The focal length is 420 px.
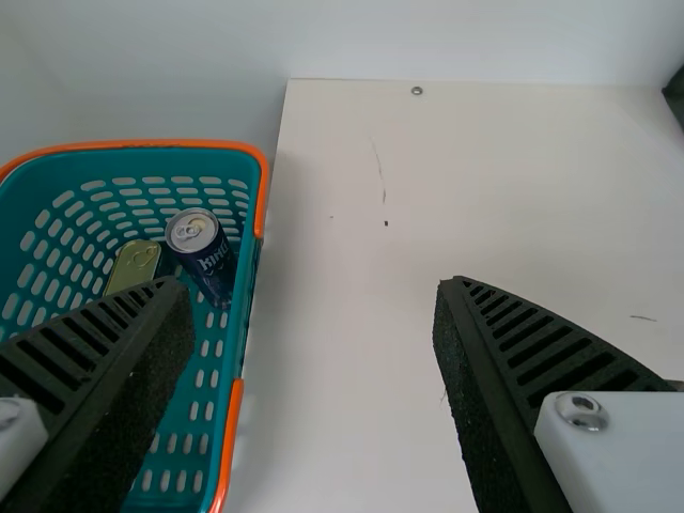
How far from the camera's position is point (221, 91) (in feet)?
1.89

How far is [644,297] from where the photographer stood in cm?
39.7

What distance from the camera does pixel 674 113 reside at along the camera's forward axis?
51.1 centimetres

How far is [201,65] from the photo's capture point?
0.54 m

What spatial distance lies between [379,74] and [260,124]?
0.19 metres

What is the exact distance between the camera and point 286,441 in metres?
0.34

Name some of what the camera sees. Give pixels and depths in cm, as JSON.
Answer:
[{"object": "tin", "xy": [134, 264], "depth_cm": 53.1}, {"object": "basket", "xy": [244, 310], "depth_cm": 34.2}, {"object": "can", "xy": [204, 251], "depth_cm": 41.9}]

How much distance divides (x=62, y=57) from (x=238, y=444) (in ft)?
1.75

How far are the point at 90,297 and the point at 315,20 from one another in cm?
42.9

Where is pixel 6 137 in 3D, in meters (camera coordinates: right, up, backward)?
(-0.408, 0.137, -0.502)

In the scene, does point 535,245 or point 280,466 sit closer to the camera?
point 280,466

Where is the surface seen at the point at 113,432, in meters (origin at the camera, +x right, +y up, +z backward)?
(-0.042, -0.033, -0.076)

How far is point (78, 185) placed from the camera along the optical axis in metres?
0.47

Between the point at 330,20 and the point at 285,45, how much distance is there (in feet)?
0.21

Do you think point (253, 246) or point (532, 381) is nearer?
point (532, 381)

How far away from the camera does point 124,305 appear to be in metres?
0.10

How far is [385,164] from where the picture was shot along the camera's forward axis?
481mm

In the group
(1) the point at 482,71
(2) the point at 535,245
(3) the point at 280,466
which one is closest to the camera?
(3) the point at 280,466
